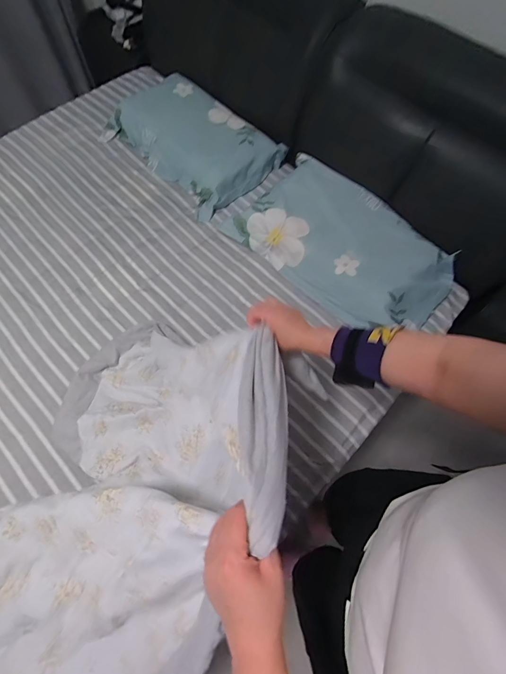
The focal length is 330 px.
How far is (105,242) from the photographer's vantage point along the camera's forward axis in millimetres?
1171

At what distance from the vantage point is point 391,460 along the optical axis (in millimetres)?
1472

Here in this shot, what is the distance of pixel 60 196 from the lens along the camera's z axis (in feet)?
4.145

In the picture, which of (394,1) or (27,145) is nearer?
(394,1)

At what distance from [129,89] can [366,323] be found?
5.031ft

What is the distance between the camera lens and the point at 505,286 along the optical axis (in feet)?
3.552

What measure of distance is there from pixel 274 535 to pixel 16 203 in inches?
57.61

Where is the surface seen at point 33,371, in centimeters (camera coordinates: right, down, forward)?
(-64.9, 10.2, 97.6)

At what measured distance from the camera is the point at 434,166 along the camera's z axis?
112.9cm

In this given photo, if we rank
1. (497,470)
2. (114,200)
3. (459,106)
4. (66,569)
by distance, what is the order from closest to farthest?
(497,470)
(66,569)
(459,106)
(114,200)

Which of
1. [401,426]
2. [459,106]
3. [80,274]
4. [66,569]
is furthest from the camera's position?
[401,426]

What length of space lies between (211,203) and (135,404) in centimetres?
75.5

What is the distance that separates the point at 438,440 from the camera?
1.457 meters

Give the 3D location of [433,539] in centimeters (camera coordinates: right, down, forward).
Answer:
(14.6, 16.3, 26.6)

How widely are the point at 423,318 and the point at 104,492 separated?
98.5cm

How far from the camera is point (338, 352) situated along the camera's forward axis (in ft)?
1.783

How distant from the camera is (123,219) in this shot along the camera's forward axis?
4.003 feet

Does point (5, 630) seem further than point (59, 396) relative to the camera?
No

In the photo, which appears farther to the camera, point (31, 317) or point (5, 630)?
point (31, 317)

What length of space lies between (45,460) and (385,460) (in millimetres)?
1311

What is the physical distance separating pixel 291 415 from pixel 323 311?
1.167ft

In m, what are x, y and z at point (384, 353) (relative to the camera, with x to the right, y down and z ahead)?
(0.189, 0.024, 0.472)

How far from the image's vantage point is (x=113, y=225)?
120.7 centimetres
